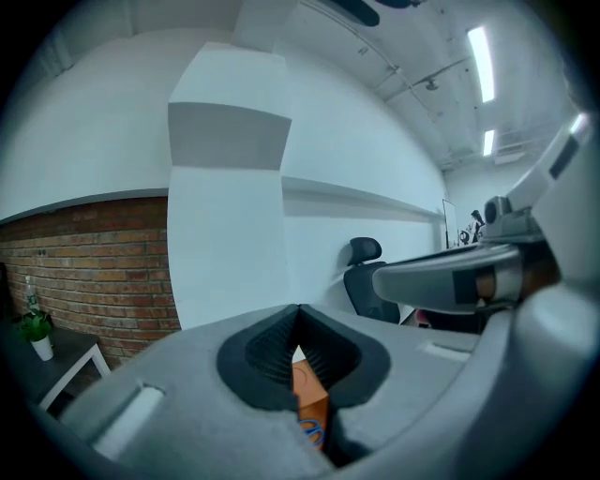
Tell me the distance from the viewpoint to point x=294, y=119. 61.6 centimetres
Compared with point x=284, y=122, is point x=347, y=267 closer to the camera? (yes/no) No
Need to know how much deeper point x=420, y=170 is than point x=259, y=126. 120.9 centimetres
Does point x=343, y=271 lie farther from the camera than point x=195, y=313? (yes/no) Yes
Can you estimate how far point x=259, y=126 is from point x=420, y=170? 235.5 centimetres
